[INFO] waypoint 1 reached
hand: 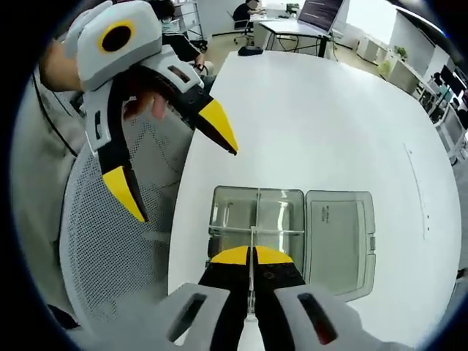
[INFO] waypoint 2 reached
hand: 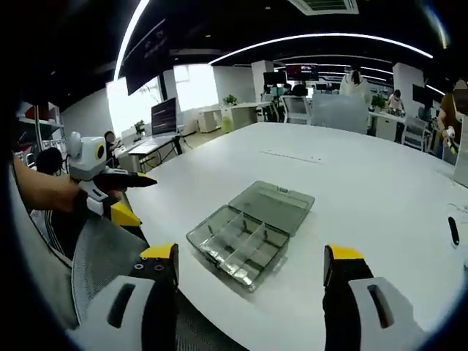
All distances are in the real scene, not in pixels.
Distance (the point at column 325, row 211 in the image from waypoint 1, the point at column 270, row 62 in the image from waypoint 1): 0.520 metres
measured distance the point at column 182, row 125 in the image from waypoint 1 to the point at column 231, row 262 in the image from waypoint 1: 0.283 metres
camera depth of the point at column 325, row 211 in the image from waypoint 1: 0.189 metres
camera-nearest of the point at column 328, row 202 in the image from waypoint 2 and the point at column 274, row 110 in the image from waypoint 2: The point at column 328, row 202 in the image from waypoint 2
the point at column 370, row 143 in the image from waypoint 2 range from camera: 0.661 metres
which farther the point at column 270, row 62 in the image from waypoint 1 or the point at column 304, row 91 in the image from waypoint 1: The point at column 270, row 62 in the image from waypoint 1
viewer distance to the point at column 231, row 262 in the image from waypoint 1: 0.082 metres
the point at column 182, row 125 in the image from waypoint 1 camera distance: 0.284 metres
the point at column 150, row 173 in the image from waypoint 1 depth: 0.240 metres
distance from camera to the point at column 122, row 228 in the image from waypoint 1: 0.191 metres
